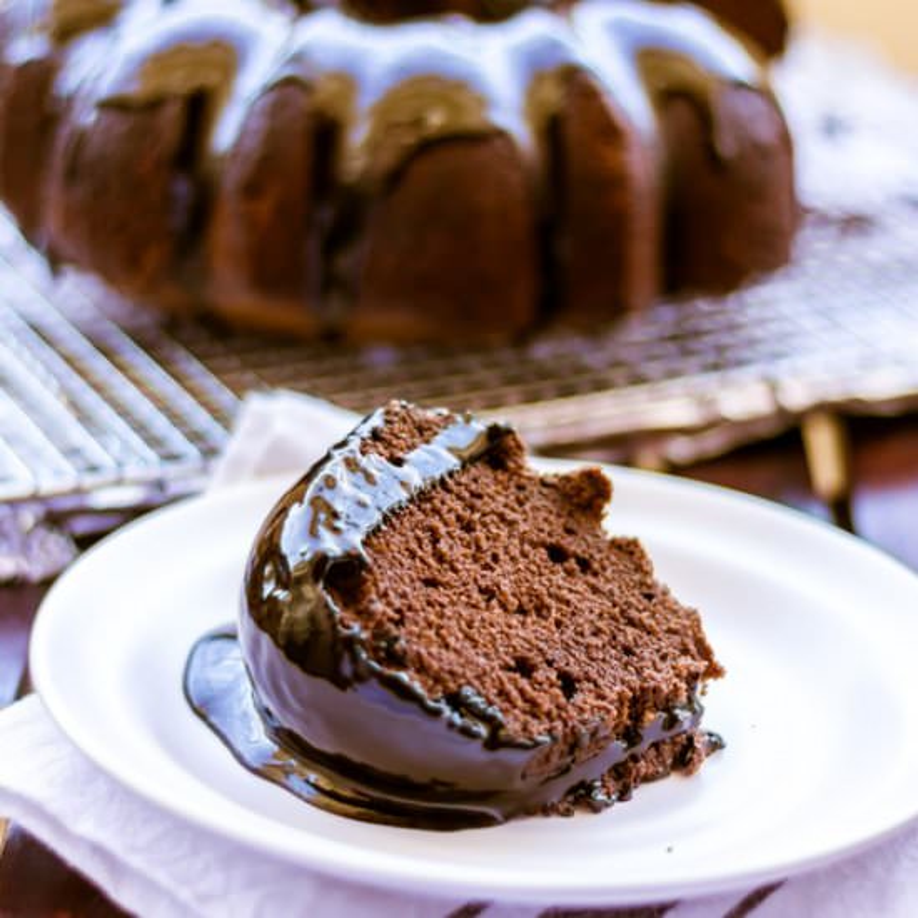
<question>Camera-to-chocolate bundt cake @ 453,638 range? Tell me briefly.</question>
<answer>The chocolate bundt cake @ 453,638 sits 42.9cm from the camera.</answer>
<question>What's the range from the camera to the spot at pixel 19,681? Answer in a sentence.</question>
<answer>The distance between the lens and the spot at pixel 19,681 is 49.4cm.</answer>
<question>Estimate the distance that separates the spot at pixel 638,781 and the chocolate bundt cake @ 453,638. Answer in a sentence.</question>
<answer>In the real scene, the spot at pixel 638,781 and the chocolate bundt cake @ 453,638 are separated by 4.8cm, point to point.</answer>
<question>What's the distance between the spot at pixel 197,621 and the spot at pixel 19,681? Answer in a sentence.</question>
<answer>The 3D distance between the spot at pixel 197,621 and the spot at pixel 19,681 comes to 4.6cm.</answer>
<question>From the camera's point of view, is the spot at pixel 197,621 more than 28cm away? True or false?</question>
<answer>true</answer>
